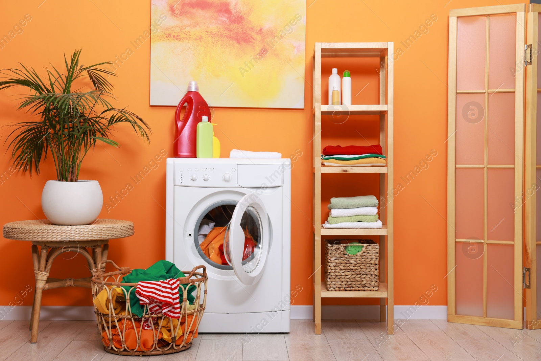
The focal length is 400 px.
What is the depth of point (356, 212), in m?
2.06
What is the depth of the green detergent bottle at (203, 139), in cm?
207.0
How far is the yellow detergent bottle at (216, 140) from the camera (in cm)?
216.6
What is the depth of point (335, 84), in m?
2.16
